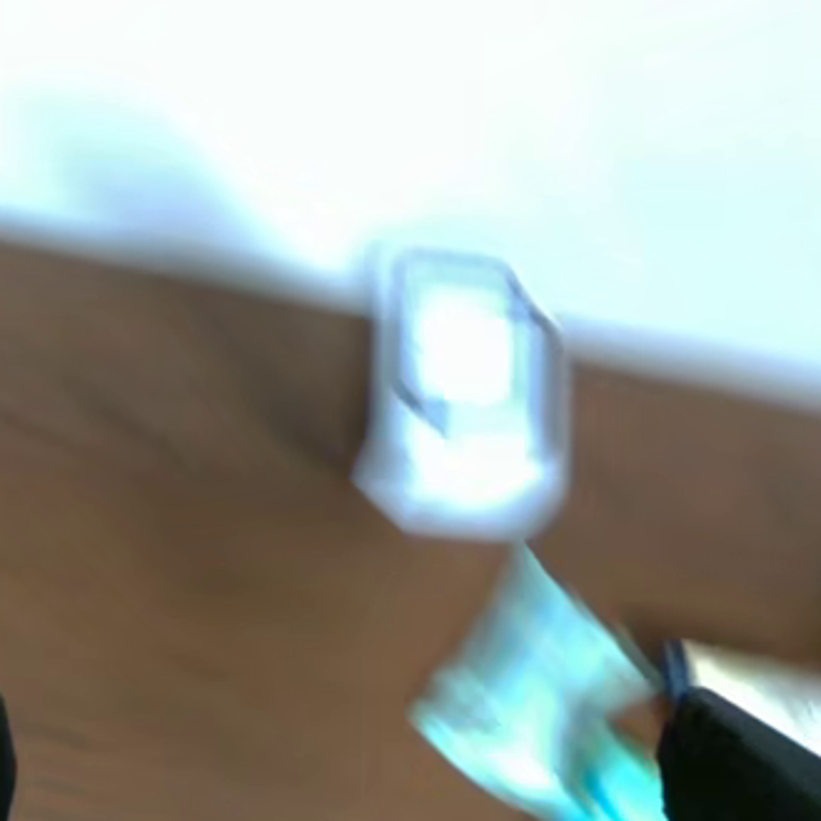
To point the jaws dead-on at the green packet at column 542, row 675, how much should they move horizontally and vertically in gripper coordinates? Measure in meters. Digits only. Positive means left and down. -0.115, 0.230
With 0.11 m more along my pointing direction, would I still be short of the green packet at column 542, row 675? Yes
